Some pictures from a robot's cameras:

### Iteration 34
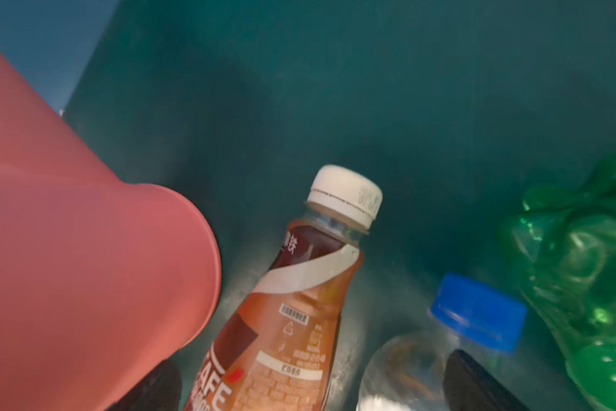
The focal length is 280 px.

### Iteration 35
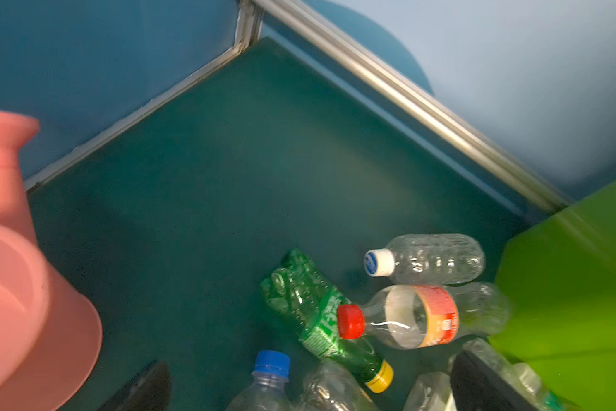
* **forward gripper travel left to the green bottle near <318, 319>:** 12 cm
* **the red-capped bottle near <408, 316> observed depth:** 27 cm

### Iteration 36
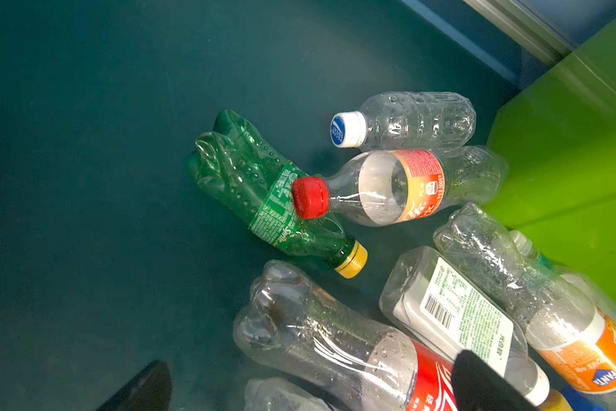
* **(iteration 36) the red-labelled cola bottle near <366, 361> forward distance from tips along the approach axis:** 5 cm
